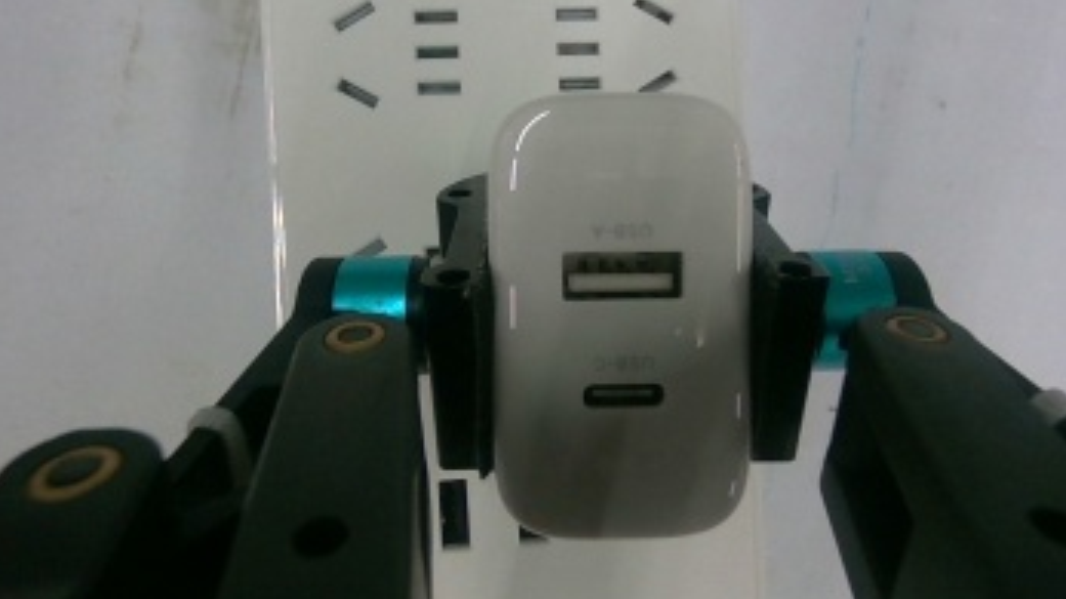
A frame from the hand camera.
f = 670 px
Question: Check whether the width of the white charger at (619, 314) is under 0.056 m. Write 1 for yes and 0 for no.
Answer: 1

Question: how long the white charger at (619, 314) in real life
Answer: I'd guess 0.060 m.

